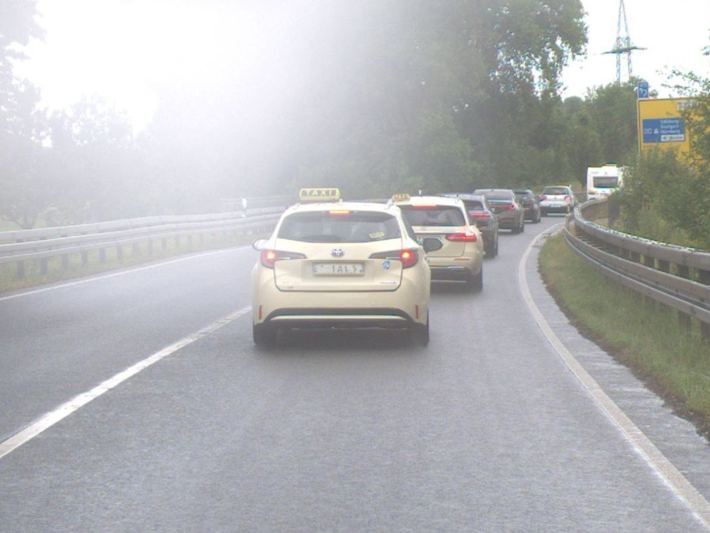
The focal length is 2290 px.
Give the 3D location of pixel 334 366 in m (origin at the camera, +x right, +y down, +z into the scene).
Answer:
(-0.18, 0.87, 19.98)

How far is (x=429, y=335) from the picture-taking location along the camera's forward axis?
867 inches

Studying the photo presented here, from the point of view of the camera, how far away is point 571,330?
25.9 metres

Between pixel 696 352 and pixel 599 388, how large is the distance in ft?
8.16

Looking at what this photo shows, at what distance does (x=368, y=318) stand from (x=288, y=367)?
178 centimetres

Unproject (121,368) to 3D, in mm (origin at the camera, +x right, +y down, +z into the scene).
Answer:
(-2004, 868, 19742)

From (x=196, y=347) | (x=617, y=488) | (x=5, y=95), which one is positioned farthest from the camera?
(x=5, y=95)

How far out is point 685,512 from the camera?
11003mm

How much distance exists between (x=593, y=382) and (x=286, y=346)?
4.79 m

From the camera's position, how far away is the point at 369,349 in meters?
22.5

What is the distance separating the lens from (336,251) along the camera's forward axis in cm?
2186

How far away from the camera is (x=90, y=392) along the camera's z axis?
17.5 metres

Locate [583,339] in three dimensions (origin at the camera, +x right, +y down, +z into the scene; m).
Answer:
(2.40, 0.76, 24.07)

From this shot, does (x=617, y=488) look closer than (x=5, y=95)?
Yes

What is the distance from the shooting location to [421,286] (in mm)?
21818

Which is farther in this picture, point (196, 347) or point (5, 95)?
point (5, 95)

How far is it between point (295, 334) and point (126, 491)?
10278mm

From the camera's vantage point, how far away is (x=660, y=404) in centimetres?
1647

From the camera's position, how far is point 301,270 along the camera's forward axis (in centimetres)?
2187

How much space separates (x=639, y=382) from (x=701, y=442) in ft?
14.7

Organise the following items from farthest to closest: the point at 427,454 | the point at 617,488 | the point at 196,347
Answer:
the point at 196,347 > the point at 427,454 > the point at 617,488

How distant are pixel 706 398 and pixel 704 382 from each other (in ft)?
1.86
